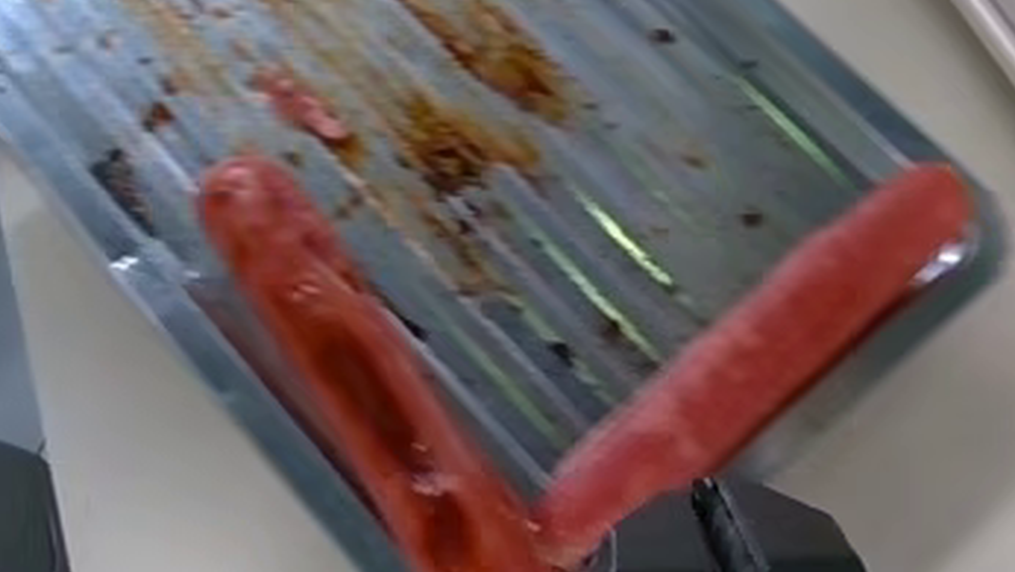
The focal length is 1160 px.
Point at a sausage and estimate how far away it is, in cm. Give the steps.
Position in the image: (855, 265)
Opposite edges: (714, 325), (784, 404)
Span in pixels = sqrt((784 - 714)^2 + (404 - 325)^2) = 106 px
Real span ≈ 1.9 cm
Depth = focal length * real span / span in pixels = 1160 * 1.9 / 106 = 20.8 cm
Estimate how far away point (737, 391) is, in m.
0.20
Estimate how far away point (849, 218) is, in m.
0.22
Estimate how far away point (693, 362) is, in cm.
20.6
